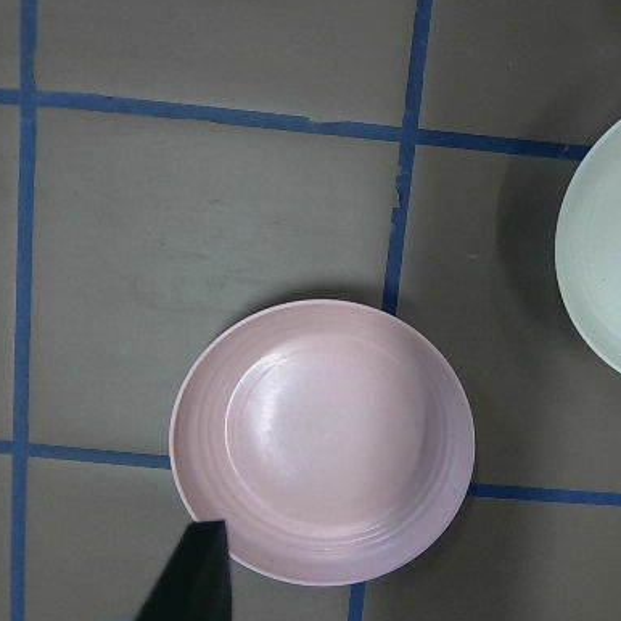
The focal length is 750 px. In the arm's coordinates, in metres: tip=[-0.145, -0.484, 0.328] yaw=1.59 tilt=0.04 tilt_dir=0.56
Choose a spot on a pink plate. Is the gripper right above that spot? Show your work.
Pink plate: at (322, 433)
Going straight down, the gripper lands at: (405, 276)
Error right in the picture: about -0.059 m
Error up in the picture: about -0.109 m
Picture right, in the arm's axes = (cos(yaw), sin(yaw)) = (cos(1.59), sin(1.59)) = (-0.019, 1.000)
Picture up, in the arm's axes = (-sin(yaw), cos(yaw)) = (-1.000, -0.019)
Move = error right * picture right + error up * picture up = -0.059 * (-0.019, 1.000) + (-0.109) * (-1.000, -0.019) = (0.110, -0.057) m
New position = tip + move = (-0.145, -0.484) + (0.110, -0.057) = (-0.035, -0.541) m
Length of the move = sqrt(0.110^2 + (-0.057)^2) = 0.124 m
Lined up (within 0.02 m)? 0.124 >= 0.02, so no
